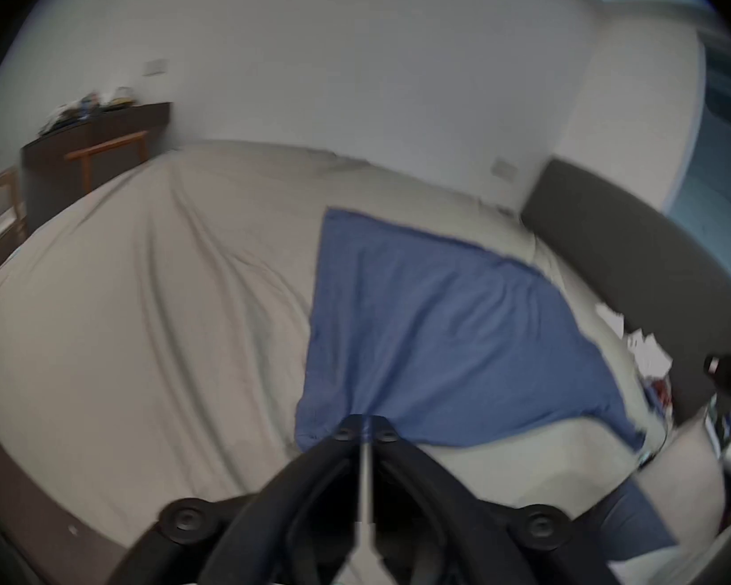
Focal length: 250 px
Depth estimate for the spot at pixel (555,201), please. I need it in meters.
Around 1.11 m.
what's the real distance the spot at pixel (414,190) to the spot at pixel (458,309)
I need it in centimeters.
Around 79 cm.
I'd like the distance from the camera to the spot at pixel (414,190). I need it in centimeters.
Around 105 cm.
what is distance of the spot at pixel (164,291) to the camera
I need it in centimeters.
Around 28 cm.
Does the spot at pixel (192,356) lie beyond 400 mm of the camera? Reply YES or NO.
NO.
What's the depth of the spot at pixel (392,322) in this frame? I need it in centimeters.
Around 36 cm.
